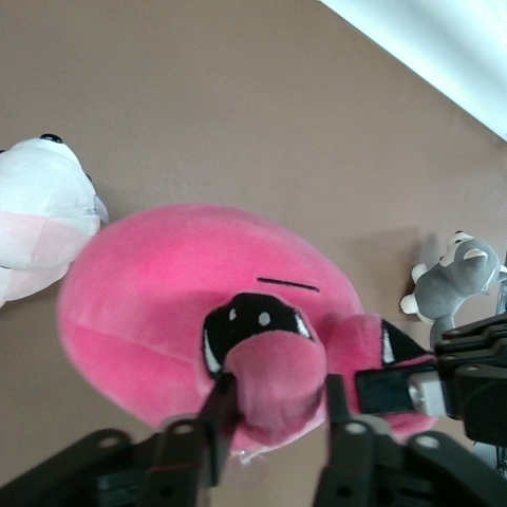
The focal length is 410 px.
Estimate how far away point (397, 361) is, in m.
0.207
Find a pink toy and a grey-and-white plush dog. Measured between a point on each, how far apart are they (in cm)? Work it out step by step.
Pink toy: at (187, 293), depth: about 19.3 cm
Grey-and-white plush dog: at (470, 266), depth: about 74.7 cm
Difference in the image plane: about 35.6 cm
Depth difference = 74.7 - 19.3 = 55.4 cm
Total distance = sqrt(difference in the image plane^2 + depth difference^2) = sqrt(35.6^2 + 55.4^2) = 65.9 cm
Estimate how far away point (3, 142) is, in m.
0.419
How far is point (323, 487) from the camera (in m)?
0.087
